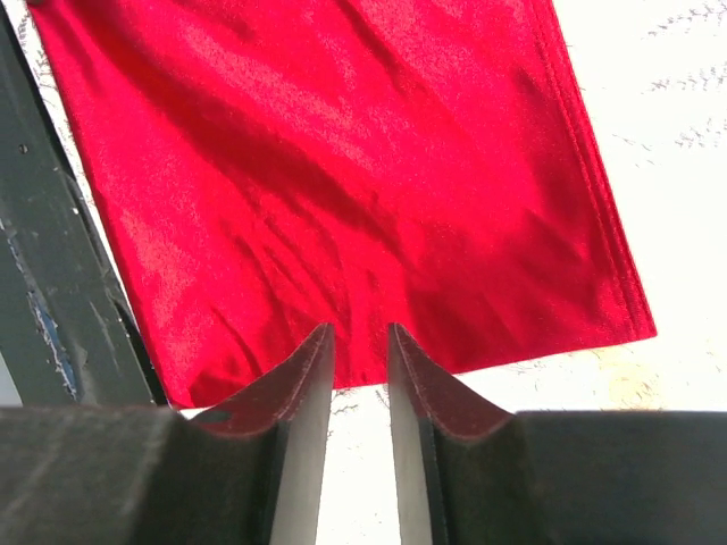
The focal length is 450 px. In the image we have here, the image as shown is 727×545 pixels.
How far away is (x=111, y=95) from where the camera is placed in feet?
0.756

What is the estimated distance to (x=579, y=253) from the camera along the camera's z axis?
0.587 ft

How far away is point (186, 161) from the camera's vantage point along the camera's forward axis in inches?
8.83

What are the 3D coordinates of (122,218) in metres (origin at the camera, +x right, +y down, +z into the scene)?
(-0.128, -0.031, 0.235)

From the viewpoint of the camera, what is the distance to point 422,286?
7.91 inches

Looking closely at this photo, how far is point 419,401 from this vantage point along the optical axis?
0.275 feet

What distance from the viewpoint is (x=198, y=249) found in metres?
0.230

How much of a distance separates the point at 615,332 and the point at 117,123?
0.259 metres

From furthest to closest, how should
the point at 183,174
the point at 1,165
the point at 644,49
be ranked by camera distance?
the point at 1,165 → the point at 183,174 → the point at 644,49

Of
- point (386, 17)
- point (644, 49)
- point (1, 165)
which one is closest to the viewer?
point (644, 49)

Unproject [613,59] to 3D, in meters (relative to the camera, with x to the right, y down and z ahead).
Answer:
(0.093, -0.081, 0.163)

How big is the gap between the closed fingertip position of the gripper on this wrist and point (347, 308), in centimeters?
6.5

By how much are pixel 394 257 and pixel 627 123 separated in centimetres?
10.5

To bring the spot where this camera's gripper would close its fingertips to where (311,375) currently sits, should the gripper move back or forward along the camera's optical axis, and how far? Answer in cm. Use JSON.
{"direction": "back", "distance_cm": 5.1}

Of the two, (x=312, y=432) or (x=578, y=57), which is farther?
(x=578, y=57)

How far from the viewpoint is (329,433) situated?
9.27 inches

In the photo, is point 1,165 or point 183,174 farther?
point 1,165

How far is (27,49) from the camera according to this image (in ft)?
0.835

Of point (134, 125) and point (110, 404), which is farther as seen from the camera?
point (110, 404)

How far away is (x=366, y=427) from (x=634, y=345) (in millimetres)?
128

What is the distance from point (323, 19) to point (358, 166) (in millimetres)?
65

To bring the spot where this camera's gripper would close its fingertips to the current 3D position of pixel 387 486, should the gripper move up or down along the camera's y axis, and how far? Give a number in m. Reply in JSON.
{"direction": "down", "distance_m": 0.089}

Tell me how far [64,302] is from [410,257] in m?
0.232

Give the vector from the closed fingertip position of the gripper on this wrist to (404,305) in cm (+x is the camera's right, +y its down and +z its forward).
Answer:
(2.0, -0.6, 5.6)

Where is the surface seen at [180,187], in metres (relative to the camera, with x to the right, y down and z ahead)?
(-0.094, -0.046, 0.227)

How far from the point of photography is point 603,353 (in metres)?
0.184

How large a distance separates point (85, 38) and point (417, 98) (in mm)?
178
